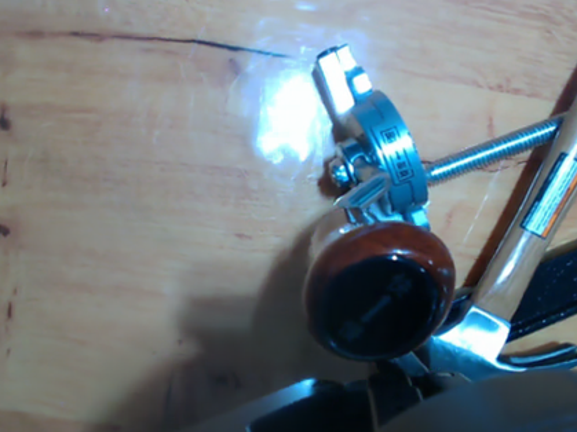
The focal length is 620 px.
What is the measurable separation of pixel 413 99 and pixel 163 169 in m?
0.182

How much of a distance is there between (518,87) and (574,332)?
0.180 m

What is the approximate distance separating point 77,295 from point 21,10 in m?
0.197

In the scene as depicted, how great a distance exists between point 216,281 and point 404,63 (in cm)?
20.1

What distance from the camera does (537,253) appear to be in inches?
16.02

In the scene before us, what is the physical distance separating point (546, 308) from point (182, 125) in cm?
28.3

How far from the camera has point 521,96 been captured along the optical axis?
44.1 cm

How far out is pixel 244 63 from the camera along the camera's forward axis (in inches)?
16.99

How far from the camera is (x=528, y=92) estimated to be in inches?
17.38

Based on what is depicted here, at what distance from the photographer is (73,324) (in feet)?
1.420

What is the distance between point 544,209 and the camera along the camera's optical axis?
401 millimetres

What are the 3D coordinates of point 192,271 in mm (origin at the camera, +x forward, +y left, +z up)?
(435, 68, -39)

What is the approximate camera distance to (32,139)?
0.427m

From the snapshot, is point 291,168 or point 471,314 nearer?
point 471,314

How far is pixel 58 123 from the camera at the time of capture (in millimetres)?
427

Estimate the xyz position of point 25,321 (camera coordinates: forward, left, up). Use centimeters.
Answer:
(43.1, 18.2, -7.3)

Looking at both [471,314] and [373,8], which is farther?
[373,8]

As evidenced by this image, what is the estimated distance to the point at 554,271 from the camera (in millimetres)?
434

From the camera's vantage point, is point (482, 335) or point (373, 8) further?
point (373, 8)

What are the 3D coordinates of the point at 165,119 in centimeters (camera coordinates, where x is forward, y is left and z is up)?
(43.1, 8.5, 6.7)

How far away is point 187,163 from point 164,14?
102 mm
